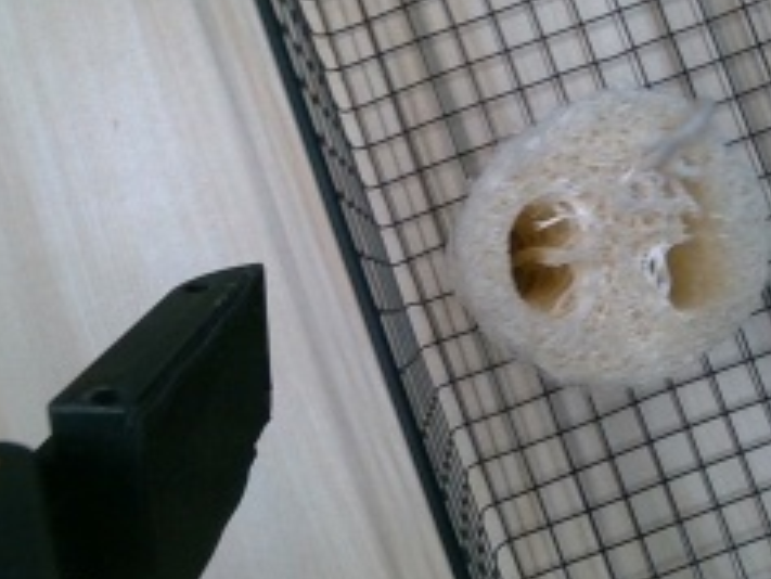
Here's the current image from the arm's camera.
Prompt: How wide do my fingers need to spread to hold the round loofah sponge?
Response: roughly 6.1cm

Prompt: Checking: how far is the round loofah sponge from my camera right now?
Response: roughly 14.4cm

